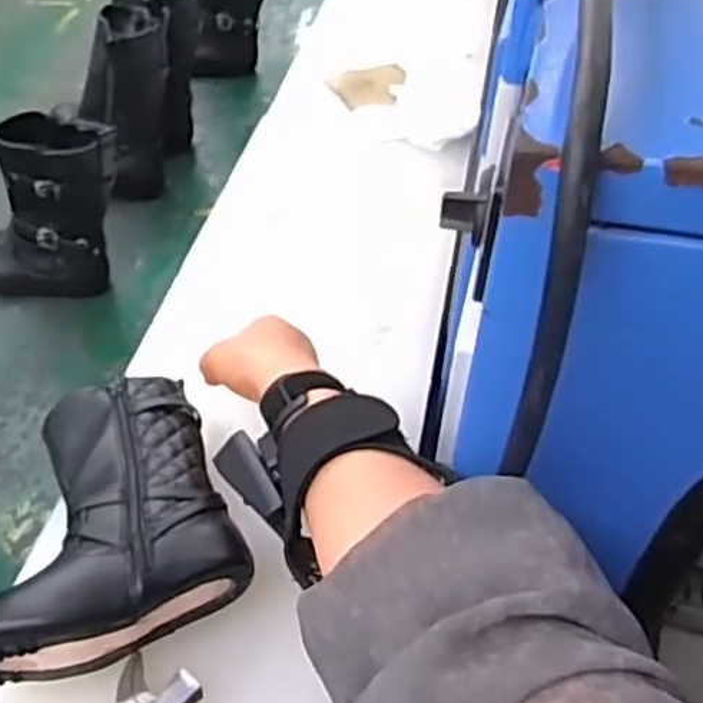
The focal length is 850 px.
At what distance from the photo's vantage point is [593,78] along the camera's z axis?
1.024 ft

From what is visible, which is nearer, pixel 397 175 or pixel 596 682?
pixel 596 682

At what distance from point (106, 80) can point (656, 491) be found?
2.251 feet

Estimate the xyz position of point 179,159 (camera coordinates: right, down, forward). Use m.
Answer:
(-0.218, -0.237, 1.048)

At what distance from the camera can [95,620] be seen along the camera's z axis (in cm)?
45.7

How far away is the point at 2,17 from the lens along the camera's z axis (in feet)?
4.430

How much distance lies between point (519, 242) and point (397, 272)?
406 mm

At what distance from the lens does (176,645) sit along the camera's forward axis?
502 mm

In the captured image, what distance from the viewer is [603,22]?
1.100 feet

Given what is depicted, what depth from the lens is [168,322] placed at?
0.736 m

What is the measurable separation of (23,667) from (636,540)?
33.9 cm

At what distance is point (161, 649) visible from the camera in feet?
1.638

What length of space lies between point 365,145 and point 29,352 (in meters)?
0.439

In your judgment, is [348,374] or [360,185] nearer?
[348,374]

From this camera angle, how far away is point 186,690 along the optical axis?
1.560 ft

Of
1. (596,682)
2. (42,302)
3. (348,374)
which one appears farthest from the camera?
(42,302)

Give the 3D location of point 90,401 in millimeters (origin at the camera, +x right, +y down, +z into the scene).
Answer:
(-193, 37, 602)

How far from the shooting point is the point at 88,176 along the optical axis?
2.371ft

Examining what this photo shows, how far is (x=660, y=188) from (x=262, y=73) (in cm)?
100.7

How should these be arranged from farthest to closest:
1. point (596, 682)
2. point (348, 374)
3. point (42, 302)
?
point (42, 302)
point (348, 374)
point (596, 682)

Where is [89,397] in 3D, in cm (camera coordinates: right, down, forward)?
(-19.5, 3.4, 60.5)

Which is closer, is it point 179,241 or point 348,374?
point 348,374

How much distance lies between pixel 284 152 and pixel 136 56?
0.192 m
